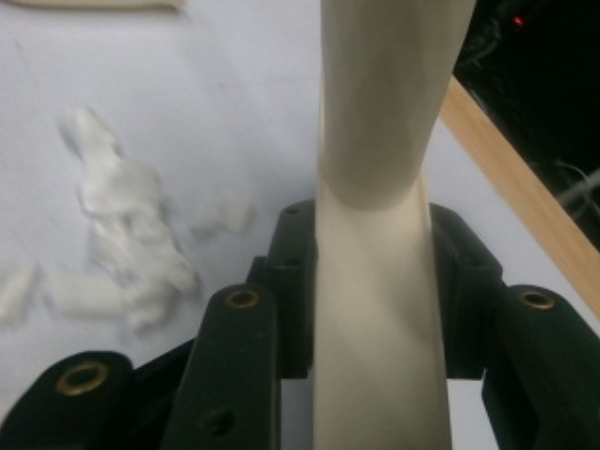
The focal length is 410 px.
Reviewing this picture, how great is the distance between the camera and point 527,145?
144.1 centimetres

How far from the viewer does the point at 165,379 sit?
0.230 feet

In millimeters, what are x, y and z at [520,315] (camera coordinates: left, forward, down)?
(-38, 66, 16)

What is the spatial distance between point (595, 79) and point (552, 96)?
0.460 feet

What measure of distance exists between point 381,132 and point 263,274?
0.038 meters

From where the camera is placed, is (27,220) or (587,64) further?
(587,64)

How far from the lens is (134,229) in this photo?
16.3 centimetres

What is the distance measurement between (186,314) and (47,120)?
3.89 inches

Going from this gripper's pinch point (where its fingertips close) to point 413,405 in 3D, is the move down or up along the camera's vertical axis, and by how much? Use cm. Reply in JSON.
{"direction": "down", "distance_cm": 2.5}

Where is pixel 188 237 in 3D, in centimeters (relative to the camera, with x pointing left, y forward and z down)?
(4.5, 16.9, 0.5)

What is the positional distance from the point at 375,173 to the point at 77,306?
0.111 metres

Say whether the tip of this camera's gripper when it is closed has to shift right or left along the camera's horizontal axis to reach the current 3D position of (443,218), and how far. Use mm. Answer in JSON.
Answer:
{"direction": "right", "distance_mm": 17}

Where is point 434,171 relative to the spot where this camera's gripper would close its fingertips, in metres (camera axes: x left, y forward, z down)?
(-0.067, 0.141, -0.042)

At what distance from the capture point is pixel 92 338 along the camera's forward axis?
138 mm

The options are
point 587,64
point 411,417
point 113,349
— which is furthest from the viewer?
point 587,64

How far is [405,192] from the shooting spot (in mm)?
100

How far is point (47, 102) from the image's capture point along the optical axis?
0.178 m

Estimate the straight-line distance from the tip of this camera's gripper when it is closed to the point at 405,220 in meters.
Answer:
0.020

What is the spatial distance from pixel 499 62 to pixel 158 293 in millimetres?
1683

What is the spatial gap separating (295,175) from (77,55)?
0.114m

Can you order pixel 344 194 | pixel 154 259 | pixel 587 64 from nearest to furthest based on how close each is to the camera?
pixel 344 194
pixel 154 259
pixel 587 64

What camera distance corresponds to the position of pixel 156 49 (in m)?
0.217

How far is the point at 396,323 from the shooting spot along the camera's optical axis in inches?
3.22

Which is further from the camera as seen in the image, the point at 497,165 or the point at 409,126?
the point at 497,165

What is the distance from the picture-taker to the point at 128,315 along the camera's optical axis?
146mm

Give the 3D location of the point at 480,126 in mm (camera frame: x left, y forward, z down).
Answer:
(-152, 329, -83)

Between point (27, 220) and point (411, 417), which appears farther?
point (27, 220)
